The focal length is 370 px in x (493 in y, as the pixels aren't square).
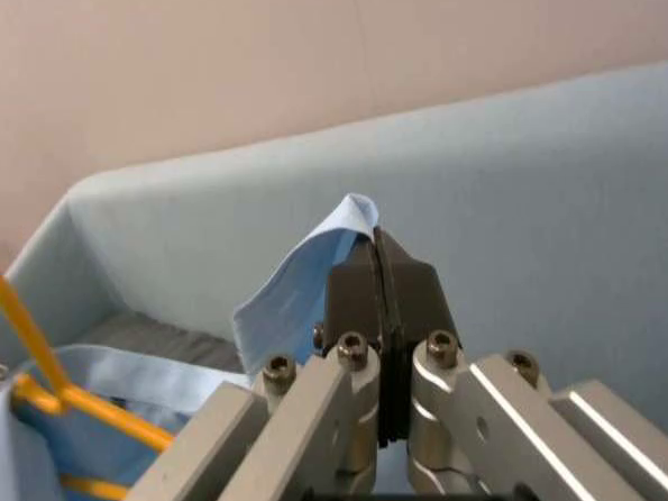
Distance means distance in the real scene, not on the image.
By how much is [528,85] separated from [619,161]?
0.514 ft

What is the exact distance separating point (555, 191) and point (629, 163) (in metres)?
0.073

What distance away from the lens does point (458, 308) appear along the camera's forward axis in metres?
0.568

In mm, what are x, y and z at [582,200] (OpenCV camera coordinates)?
(291, -44, 421)

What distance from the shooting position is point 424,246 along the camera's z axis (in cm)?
55.6

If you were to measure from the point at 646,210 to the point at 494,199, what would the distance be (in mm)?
156

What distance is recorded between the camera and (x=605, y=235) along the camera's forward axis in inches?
16.37

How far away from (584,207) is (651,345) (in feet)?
0.512

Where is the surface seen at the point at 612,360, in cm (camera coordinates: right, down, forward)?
(36.6, 10.8, 46.7)

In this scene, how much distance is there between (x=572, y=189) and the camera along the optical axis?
42.4cm

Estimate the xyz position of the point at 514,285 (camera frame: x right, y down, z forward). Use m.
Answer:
(0.251, 0.037, 0.501)

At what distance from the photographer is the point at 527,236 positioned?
18.39 inches

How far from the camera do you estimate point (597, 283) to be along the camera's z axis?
17.28 inches

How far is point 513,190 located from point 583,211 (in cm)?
7.8

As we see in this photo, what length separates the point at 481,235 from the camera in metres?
0.501

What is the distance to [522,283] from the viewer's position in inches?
19.42

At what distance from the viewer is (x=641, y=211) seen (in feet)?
1.277

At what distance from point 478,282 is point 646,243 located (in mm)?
194
